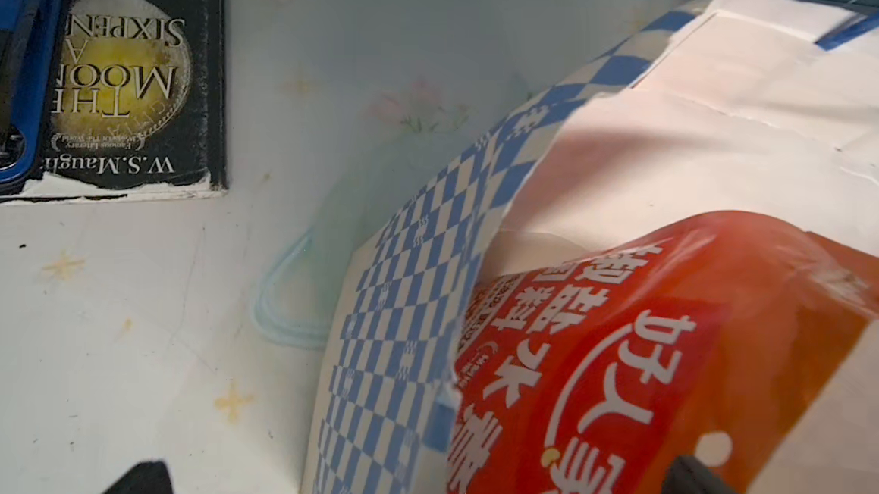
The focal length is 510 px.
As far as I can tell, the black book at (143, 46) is 35.1 centimetres from the camera.
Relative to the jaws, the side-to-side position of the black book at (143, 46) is 18.6 centimetres left.
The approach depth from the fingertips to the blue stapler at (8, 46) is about 22.4 centimetres.
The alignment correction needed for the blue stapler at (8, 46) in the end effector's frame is 22.6 centimetres left and 2.2 centimetres up.
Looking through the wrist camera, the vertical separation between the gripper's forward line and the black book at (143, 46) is 0.6 centimetres up.
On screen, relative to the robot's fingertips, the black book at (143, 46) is higher.
